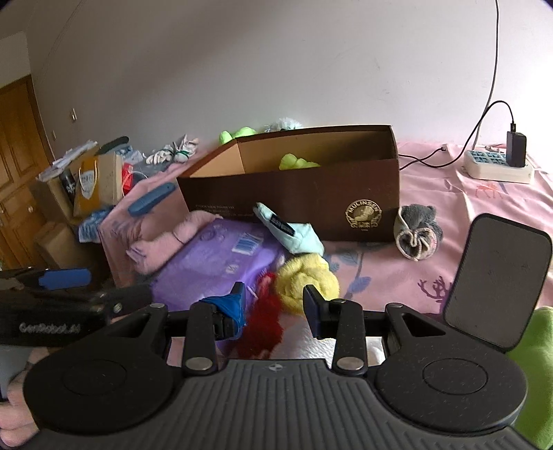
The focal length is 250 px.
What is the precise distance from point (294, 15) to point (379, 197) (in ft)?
1.995

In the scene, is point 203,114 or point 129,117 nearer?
point 203,114

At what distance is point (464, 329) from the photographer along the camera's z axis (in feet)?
0.426

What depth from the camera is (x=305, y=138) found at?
473 millimetres

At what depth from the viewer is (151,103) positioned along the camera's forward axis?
90.0cm

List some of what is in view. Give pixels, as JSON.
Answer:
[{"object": "yellow plush", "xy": [306, 280]}]

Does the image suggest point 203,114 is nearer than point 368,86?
No

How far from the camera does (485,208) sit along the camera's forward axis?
1.014 ft

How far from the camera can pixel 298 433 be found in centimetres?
3.5

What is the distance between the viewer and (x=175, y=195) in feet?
2.054

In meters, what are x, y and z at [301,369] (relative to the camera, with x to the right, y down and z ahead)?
(0.006, 0.035, 0.054)

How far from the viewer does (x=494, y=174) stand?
0.363 metres

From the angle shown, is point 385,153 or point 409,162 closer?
point 385,153

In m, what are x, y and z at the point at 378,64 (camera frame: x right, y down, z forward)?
(0.266, -0.417, 0.538)

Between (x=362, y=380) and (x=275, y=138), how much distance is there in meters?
0.490

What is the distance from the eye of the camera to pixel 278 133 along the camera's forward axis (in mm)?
486

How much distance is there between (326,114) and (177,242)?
577 millimetres

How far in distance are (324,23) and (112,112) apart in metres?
1.086
